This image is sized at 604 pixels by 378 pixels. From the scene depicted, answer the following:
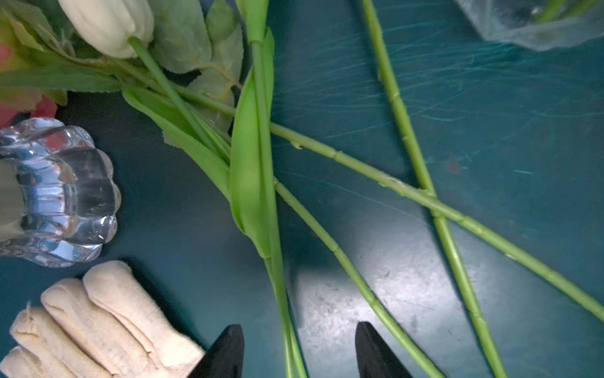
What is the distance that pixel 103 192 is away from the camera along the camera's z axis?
0.135 metres

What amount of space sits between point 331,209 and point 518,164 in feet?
0.323

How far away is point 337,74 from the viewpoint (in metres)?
0.121

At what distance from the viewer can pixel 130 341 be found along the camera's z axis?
0.137 meters

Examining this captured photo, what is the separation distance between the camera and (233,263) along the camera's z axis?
13.6cm

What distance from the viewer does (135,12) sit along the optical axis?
10.1 centimetres

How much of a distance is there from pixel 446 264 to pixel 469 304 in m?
0.024

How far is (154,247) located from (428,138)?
0.180 metres

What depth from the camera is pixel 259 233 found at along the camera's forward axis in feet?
0.380

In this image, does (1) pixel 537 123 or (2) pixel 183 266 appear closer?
(1) pixel 537 123

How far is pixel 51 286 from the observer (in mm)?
155

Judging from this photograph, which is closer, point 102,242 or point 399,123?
point 399,123

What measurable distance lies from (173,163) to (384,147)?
0.128m

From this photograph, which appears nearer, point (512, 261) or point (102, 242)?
point (512, 261)

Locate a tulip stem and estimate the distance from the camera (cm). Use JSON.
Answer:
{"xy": [279, 296], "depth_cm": 12.6}

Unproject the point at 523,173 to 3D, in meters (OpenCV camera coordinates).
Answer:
(0.115, -0.008, 0.113)

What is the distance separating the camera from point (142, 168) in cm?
13.9

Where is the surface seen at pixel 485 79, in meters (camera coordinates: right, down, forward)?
(0.093, -0.052, 0.112)
